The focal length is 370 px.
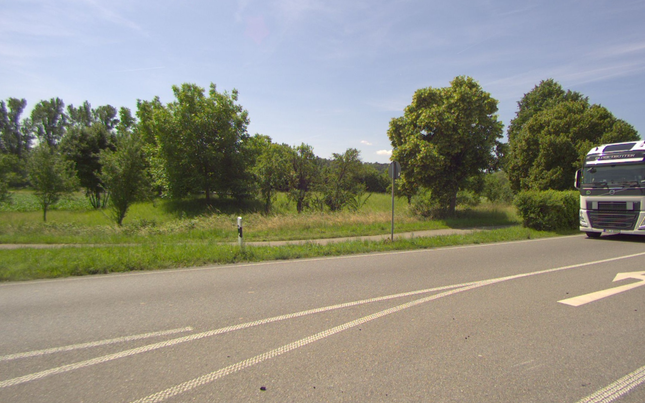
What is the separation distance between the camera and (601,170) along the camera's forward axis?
16272 millimetres

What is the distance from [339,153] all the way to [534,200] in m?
14.4

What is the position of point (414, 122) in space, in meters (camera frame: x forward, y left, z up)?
(24.56, -6.22, 5.12)

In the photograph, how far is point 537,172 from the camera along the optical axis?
32.5 metres

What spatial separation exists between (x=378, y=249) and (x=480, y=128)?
61.6ft

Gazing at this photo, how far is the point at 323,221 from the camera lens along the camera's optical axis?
55.7ft

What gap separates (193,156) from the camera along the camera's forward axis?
26627 millimetres

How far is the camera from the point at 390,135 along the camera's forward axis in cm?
2509

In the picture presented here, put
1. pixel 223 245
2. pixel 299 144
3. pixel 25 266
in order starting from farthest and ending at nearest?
pixel 299 144 → pixel 223 245 → pixel 25 266

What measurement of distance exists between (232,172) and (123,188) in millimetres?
9174

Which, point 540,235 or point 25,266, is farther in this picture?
point 540,235

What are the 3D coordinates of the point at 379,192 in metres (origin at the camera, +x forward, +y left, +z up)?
(43.06, -6.74, 1.03)

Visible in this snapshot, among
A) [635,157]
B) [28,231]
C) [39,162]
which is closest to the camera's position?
[28,231]

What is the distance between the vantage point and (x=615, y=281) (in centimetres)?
663

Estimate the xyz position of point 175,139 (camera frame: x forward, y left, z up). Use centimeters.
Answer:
(2626, 1053, 430)

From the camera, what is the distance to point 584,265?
26.8ft

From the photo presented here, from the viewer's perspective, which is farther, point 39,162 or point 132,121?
point 132,121

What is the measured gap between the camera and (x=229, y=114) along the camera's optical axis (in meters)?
29.9

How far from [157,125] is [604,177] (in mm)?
25433

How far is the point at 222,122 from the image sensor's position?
86.0ft

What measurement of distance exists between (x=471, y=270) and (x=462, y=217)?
48.5 feet

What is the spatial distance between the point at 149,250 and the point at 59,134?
30.4 meters

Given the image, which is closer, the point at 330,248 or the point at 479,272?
the point at 479,272
